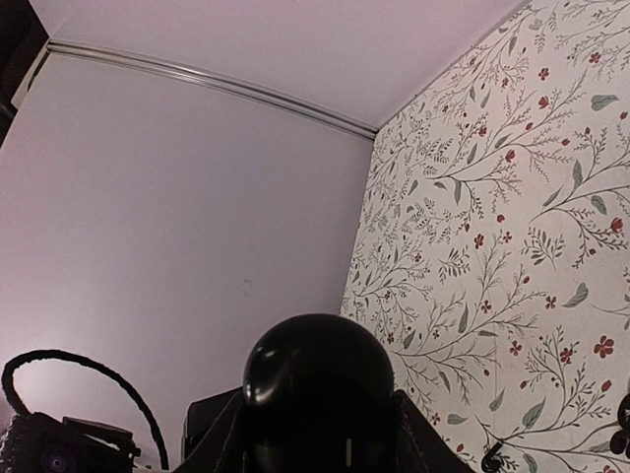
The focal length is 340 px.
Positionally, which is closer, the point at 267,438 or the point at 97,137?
the point at 267,438

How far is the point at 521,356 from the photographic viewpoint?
0.25 meters

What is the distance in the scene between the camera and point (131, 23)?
0.57 metres

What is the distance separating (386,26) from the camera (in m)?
0.49

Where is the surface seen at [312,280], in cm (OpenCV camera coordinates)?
(-0.8, 10.3, 76.0)

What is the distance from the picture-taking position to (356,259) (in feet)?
2.30

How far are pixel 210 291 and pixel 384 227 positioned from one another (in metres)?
0.39

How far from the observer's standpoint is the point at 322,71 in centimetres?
65.5

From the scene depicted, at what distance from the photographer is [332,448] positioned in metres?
0.07

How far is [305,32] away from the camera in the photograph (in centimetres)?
55.1

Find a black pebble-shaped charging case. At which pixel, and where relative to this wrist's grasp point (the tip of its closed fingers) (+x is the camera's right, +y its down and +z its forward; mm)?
(315, 379), offset (-1, -18, -20)

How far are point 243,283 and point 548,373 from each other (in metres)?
0.61

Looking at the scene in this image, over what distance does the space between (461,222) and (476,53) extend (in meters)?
0.28

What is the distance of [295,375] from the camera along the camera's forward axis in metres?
0.07

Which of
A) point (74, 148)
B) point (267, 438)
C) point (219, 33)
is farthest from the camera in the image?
point (74, 148)

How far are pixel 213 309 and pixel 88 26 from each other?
2.462 feet

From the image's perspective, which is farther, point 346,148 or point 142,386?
point 346,148

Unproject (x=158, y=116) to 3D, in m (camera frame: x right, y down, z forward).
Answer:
(-0.373, -0.281, 0.705)
